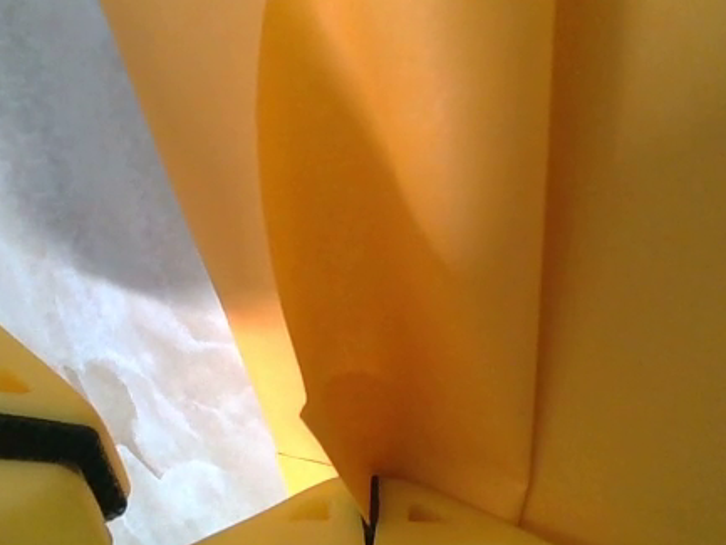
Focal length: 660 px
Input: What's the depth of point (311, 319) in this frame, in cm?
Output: 8.0
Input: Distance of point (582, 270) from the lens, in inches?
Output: 2.4
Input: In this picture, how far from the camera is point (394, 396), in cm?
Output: 8.2
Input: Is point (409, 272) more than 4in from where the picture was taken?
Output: Nope.
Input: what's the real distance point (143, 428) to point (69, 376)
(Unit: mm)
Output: 39
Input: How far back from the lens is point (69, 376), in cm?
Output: 17.9
